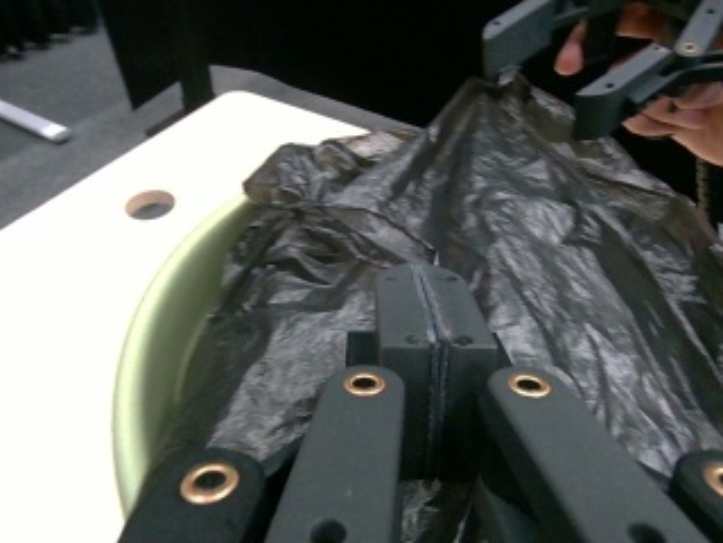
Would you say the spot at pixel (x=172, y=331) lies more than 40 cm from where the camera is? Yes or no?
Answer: no
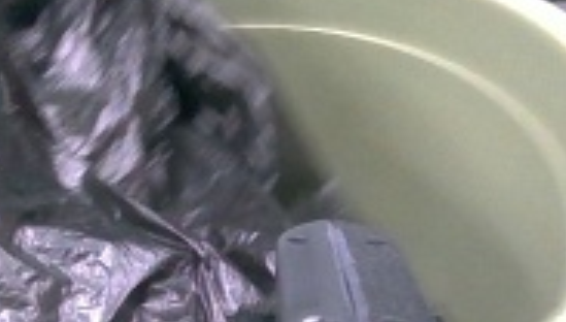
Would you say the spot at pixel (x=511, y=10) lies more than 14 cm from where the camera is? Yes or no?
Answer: yes
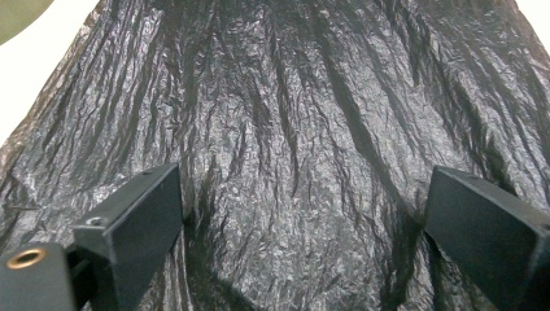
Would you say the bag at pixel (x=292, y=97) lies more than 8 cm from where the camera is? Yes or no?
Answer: yes
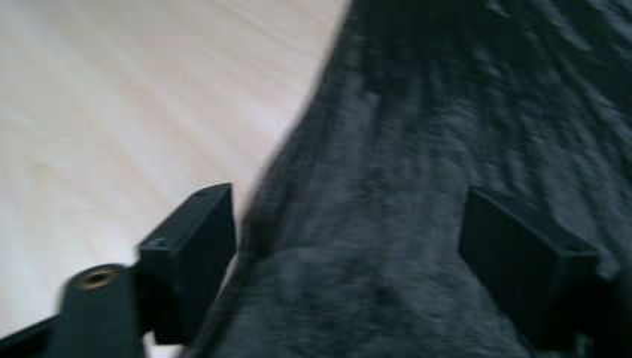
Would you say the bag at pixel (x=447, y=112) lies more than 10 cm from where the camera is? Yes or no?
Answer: yes
